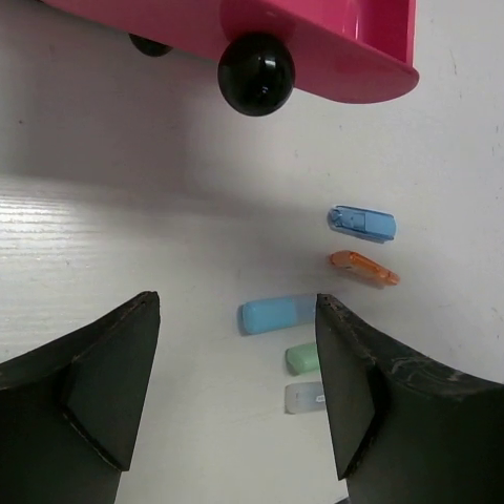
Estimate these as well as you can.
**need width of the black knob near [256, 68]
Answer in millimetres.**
Approximately 30mm.

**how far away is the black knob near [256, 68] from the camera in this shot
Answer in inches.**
Approximately 6.0in.

